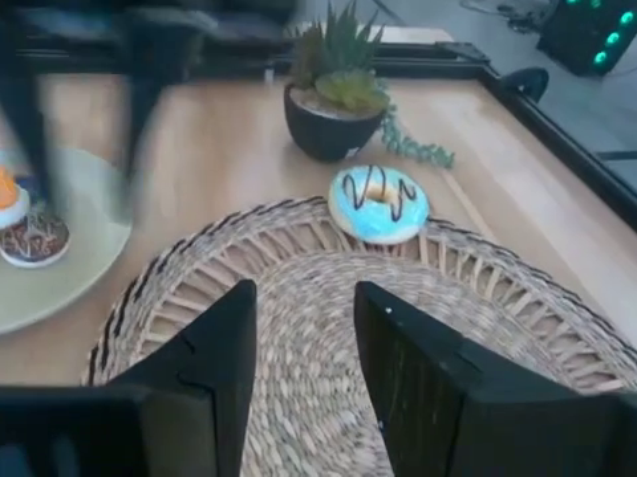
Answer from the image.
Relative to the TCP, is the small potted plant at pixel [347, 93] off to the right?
Yes

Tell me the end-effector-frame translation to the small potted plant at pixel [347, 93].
2.9 inches right, 1.7 inches up and 12.7 inches forward

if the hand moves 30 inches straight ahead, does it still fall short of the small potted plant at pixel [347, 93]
No

